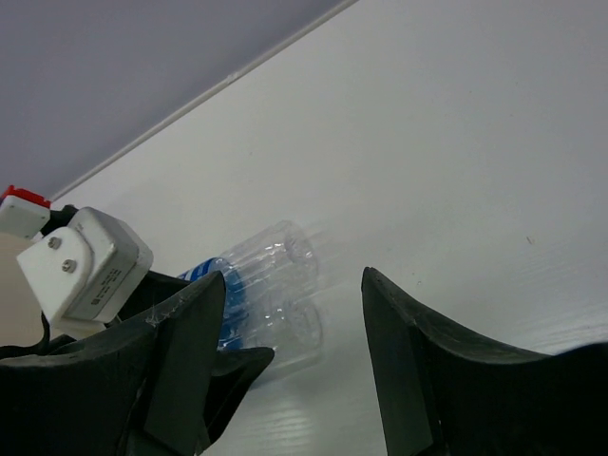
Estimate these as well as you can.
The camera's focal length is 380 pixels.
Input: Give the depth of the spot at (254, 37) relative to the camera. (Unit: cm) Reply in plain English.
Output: Maybe 63.3 cm.
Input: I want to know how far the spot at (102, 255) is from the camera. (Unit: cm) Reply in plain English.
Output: That's 16.0 cm.
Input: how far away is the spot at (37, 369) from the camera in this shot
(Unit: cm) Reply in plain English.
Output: Its depth is about 4.8 cm.
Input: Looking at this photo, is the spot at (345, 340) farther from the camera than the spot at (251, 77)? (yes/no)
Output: No.
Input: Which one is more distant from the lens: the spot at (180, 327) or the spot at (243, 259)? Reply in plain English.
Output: My answer is the spot at (243, 259).
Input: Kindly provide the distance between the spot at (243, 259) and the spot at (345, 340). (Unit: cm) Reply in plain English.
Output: They're about 16.3 cm apart.
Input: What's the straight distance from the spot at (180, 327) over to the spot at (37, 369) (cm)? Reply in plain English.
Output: Just about 5.1 cm.
